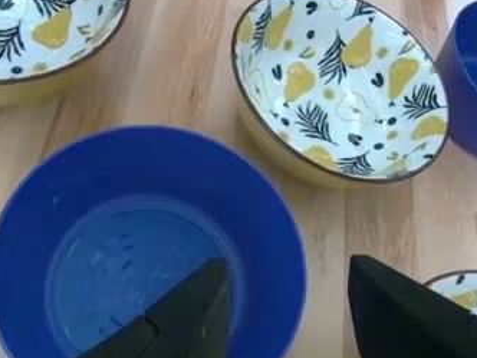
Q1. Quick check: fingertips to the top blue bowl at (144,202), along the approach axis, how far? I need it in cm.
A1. 11.7 centimetres

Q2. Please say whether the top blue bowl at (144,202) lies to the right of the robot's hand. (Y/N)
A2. N

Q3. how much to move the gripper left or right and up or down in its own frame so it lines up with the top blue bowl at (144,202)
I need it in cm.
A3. left: 6.3 centimetres, down: 2.4 centimetres

